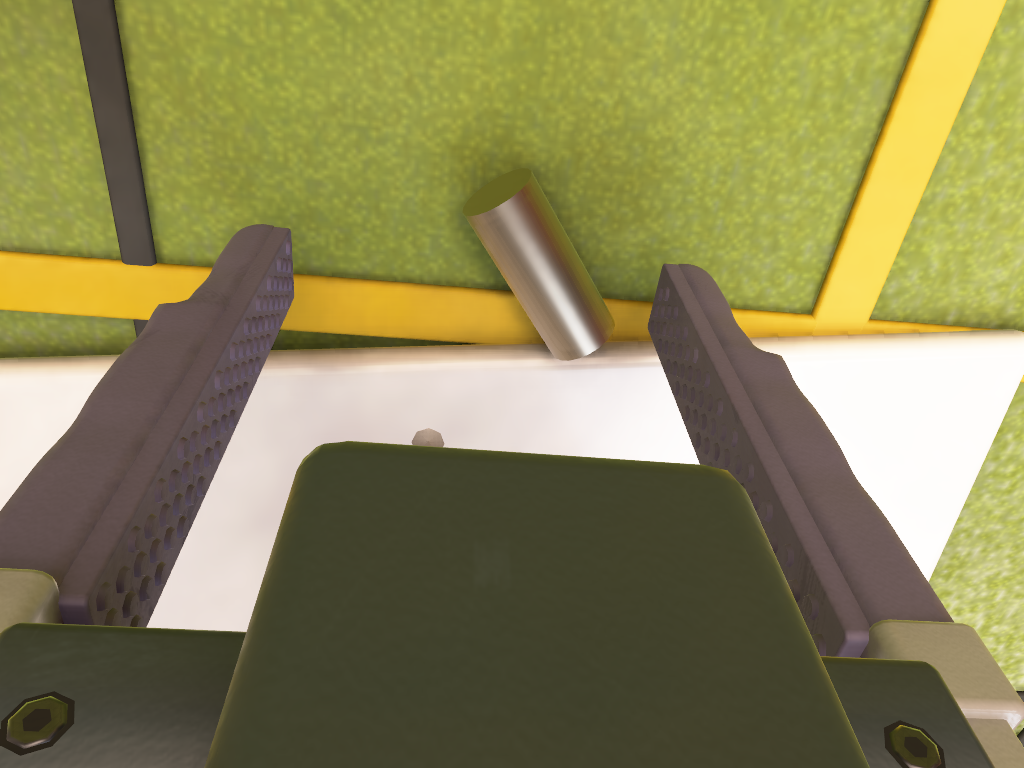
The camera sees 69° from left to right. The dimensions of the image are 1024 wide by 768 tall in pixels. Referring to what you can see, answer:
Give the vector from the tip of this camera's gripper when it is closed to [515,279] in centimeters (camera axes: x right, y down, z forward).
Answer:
(0.8, -0.1, 0.6)

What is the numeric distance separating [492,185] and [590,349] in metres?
0.045

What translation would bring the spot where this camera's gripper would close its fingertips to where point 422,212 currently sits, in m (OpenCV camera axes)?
(-0.014, -0.018, 0.012)

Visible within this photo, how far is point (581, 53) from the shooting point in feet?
0.528

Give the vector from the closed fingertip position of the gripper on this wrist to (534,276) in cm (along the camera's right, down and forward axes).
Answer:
(1.3, -0.1, 0.4)

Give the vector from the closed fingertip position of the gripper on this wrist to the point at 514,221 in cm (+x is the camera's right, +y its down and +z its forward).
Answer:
(0.8, -1.2, -0.4)

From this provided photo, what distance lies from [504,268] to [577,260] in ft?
0.058

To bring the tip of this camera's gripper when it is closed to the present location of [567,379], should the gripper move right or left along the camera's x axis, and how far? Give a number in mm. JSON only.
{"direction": "right", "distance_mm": 22}

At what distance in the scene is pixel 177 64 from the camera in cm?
15.8

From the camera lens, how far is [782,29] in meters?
0.160

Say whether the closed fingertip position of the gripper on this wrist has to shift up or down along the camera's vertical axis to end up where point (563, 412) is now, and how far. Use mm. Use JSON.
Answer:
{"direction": "down", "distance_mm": 31}

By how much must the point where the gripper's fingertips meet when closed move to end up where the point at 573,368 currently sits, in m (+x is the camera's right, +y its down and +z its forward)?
(0.024, 0.019, 0.028)

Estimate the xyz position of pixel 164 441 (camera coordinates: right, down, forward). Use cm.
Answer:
(-4.5, 0.7, 9.7)

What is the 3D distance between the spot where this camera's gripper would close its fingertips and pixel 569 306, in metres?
0.023

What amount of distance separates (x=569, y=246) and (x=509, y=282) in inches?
0.64

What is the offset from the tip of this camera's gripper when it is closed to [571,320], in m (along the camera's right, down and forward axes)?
(0.022, 0.008, 0.011)

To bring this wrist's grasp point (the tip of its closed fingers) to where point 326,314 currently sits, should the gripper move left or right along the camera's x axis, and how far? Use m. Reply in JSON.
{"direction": "left", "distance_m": 0.040}

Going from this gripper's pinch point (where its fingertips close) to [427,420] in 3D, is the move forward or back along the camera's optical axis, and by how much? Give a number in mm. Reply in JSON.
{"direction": "forward", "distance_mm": 35}

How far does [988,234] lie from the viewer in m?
0.190

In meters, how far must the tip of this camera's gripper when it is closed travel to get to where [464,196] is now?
0.024
